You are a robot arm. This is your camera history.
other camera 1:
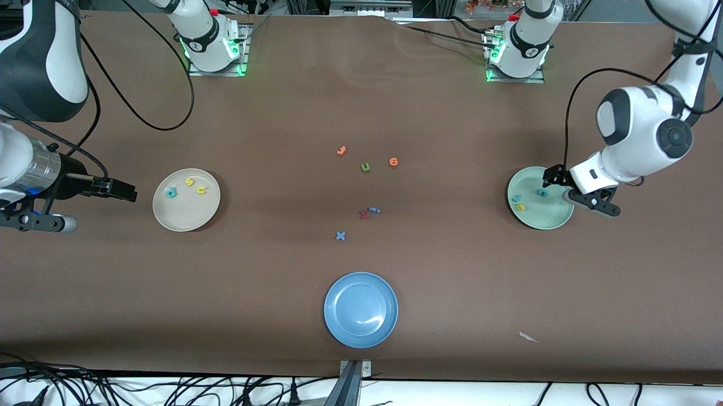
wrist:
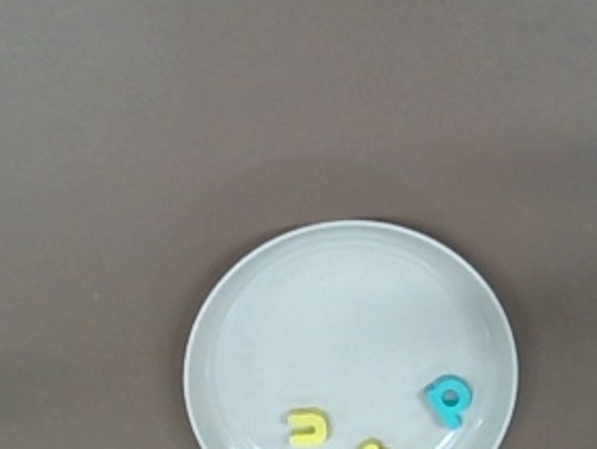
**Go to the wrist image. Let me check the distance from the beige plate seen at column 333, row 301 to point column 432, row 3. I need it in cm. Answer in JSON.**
{"estimate_cm": 18.1}

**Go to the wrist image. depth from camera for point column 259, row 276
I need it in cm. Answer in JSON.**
{"estimate_cm": 48.4}

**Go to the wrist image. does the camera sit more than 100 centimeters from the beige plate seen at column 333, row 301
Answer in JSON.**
{"estimate": false}

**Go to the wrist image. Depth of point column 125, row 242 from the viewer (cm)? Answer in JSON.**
{"estimate_cm": 49.1}

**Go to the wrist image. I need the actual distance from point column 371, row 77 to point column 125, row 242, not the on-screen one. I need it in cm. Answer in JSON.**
{"estimate_cm": 17.4}

